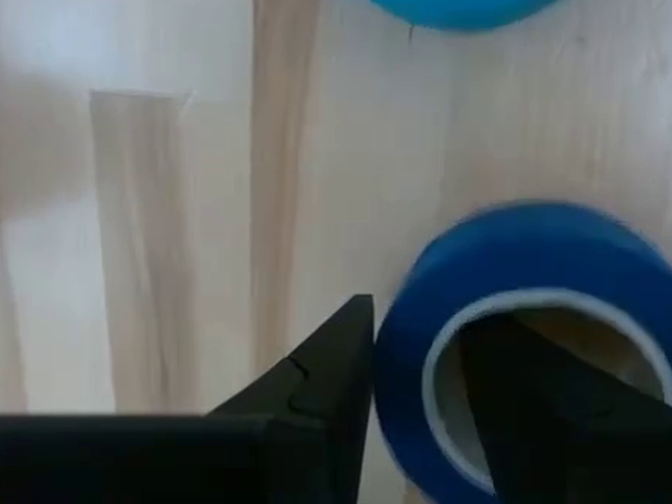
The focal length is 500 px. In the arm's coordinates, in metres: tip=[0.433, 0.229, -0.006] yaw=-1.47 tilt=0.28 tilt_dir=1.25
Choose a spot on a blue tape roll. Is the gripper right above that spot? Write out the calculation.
Blue tape roll: pixel (529, 246)
Where the gripper would land: (420, 316)
Error right in the picture ~ 0.020 m
Error up in the picture ~ 0.022 m
Picture right, in the arm's axes = (cos(yaw), sin(yaw)) = (cos(-1.47), sin(-1.47)) = (0.101, -0.995)
Picture up, in the arm's axes = (-sin(yaw), cos(yaw)) = (0.995, 0.101)
Move = error right * picture right + error up * picture up = 0.020 * (0.101, -0.995) + 0.022 * (0.995, 0.101) = (0.024, -0.018) m
New position = tip + move = (0.433, 0.229) + (0.024, -0.018) = (0.457, 0.211) m
Distance to move = sqrt(0.024**2 + (-0.018)**2) = 0.030 m
Lined up (within 0.02 m)? 0.030 >= 0.02, so no
